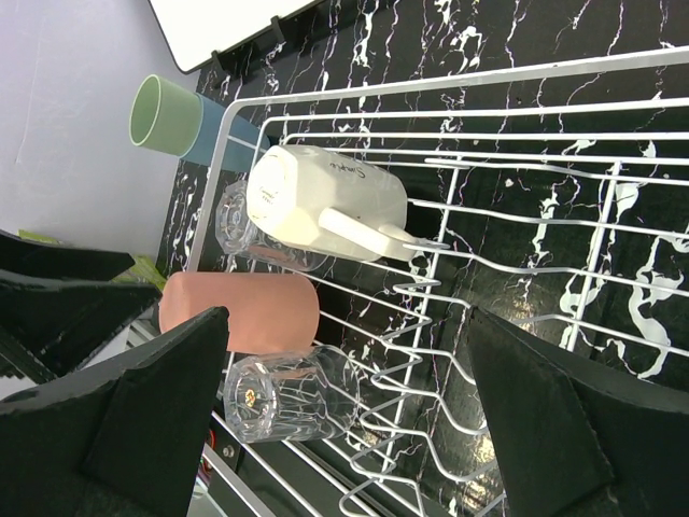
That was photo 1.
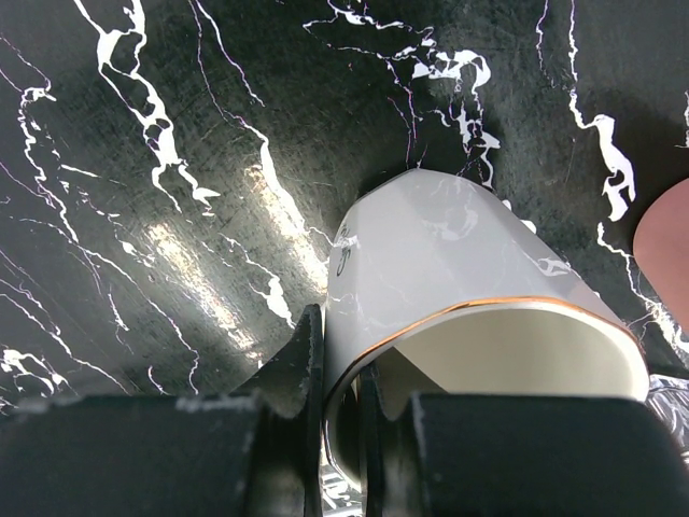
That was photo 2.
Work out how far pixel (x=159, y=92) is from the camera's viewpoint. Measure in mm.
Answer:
183 millimetres
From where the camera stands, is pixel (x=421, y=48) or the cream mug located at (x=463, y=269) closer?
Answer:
the cream mug located at (x=463, y=269)
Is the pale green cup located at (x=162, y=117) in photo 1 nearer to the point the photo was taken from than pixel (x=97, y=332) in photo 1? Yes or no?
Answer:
no
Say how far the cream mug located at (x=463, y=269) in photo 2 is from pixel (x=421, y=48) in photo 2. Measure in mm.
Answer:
111 millimetres
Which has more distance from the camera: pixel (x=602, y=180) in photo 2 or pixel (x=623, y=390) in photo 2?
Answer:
pixel (x=602, y=180) in photo 2
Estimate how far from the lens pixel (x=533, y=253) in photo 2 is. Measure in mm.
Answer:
108 millimetres
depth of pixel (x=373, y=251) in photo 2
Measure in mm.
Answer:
120 millimetres
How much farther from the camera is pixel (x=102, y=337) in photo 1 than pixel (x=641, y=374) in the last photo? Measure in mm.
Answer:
168 millimetres
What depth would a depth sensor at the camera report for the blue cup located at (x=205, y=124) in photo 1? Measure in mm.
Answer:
464 millimetres
